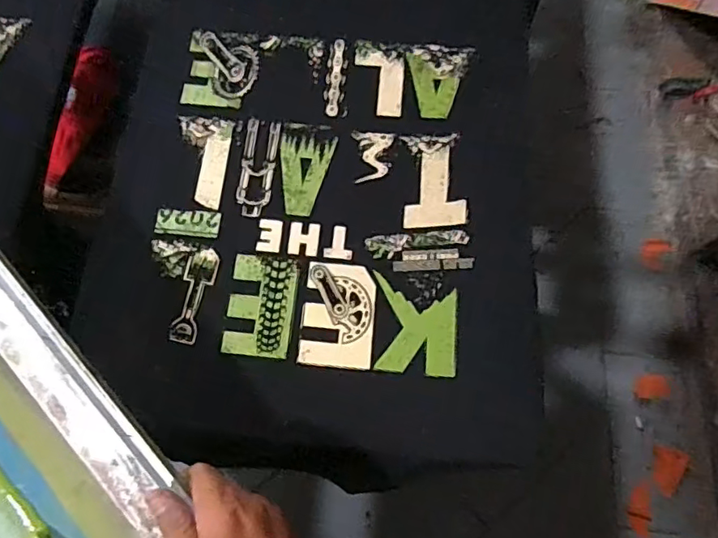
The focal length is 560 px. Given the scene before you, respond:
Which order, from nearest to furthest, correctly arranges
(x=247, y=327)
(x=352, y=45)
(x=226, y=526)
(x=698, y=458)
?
(x=226, y=526)
(x=247, y=327)
(x=352, y=45)
(x=698, y=458)

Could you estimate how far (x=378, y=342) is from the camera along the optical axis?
1.611ft

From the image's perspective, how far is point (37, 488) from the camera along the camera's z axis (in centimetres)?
34.5

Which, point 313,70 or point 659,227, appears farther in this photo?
point 659,227

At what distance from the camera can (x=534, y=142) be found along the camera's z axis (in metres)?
1.676

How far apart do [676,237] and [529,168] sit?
41.5cm

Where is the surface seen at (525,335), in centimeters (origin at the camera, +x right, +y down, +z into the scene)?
(43.5, 18.1, 153.7)

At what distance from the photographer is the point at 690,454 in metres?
1.361

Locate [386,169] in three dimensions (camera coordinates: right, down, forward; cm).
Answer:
(2.4, -9.6, 55.3)

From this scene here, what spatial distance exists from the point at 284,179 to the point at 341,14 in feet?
1.240

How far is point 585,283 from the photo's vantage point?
157.6cm

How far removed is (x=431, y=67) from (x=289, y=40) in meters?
0.152

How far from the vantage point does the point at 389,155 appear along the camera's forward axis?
0.558 m

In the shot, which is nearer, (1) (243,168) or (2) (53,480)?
(2) (53,480)

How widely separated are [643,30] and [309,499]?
166.1 centimetres

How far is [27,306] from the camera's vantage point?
35.1 cm

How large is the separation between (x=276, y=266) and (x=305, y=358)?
89 millimetres

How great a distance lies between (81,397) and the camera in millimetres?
340

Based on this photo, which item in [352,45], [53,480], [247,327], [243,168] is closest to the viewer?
[53,480]

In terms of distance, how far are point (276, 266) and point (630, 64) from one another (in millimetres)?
1721

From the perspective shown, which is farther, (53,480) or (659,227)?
(659,227)

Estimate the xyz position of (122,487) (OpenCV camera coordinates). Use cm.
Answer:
(-14.5, 13.4, 32.8)

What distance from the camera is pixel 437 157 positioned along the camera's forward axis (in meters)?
0.558
